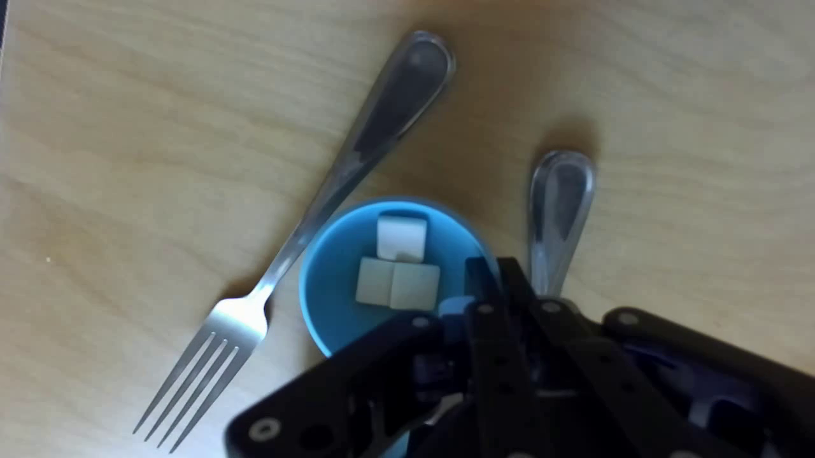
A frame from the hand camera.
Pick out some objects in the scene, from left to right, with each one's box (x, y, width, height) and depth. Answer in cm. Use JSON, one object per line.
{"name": "silver fork", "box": [133, 31, 323, 422], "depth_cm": 17.7}
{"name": "blue cup", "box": [299, 198, 198, 158], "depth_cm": 17.6}
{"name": "white cube", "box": [355, 257, 40, 50], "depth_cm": 18.4}
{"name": "white cube", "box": [377, 216, 50, 47], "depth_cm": 17.9}
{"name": "white cube", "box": [390, 263, 50, 47], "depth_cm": 18.3}
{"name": "silver spoon", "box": [528, 150, 67, 146], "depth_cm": 18.8}

